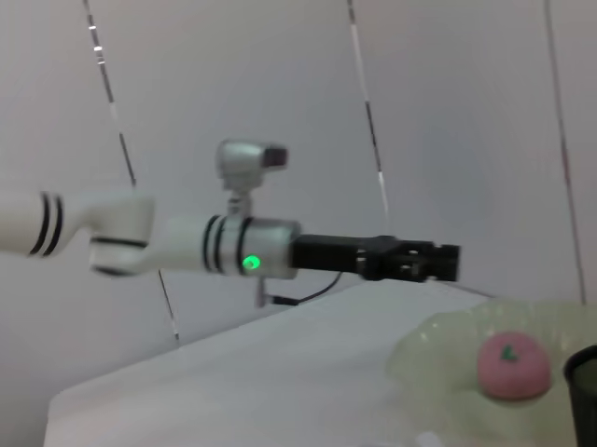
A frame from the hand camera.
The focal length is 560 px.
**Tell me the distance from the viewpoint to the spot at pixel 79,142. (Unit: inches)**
About 32.3 in.

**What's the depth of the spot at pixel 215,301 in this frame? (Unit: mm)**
About 921 mm.

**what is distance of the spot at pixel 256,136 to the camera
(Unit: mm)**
About 905 mm.

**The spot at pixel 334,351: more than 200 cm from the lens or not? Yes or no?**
No.

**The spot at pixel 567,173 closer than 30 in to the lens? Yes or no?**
Yes.

